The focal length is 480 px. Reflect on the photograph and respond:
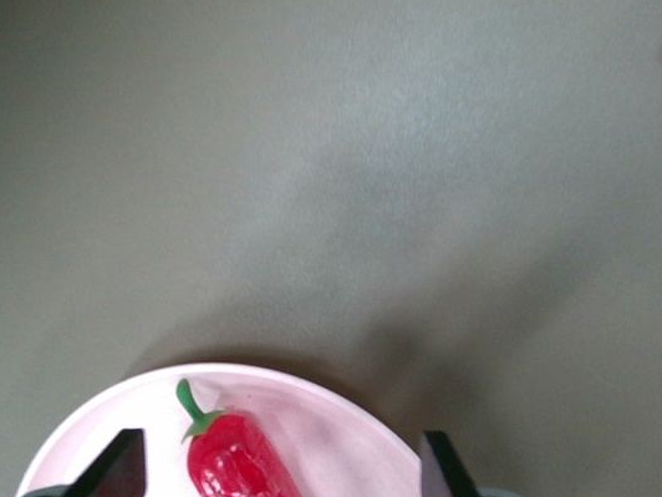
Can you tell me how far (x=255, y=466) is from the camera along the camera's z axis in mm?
182

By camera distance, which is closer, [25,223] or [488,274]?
[488,274]

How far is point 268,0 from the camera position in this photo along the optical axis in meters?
0.198

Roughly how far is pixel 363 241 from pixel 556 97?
0.091 m

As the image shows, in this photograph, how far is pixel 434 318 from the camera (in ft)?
0.641

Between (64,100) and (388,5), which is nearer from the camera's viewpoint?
(388,5)

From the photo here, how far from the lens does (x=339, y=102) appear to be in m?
0.196

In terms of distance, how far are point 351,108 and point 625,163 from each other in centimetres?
10.5

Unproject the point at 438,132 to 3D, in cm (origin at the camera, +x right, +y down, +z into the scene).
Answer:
(4.2, -4.5, 19.1)

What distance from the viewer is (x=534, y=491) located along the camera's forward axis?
0.633 ft

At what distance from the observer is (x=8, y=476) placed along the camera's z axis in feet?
0.748

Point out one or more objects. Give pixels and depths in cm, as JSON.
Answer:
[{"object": "chili", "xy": [248, 486], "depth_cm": 17.9}, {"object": "pink plate", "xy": [363, 436], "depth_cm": 18.6}]

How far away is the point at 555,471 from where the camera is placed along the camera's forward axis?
0.192 metres

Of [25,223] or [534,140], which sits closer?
[534,140]

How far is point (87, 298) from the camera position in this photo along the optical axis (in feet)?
0.711

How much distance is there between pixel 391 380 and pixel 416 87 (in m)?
0.118

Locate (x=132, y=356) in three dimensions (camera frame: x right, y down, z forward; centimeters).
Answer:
(-9.0, 4.9, 21.5)

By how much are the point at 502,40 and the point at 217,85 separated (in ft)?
0.377
